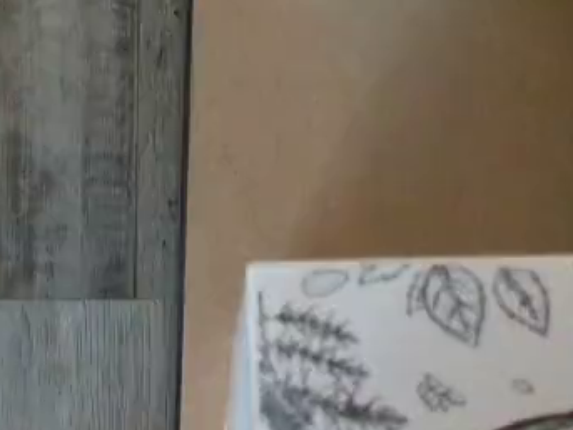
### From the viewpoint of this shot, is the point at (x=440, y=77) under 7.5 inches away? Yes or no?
no

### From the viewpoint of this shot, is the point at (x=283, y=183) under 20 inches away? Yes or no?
yes

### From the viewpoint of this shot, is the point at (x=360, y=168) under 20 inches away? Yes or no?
yes

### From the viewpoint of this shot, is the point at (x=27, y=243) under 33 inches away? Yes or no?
yes

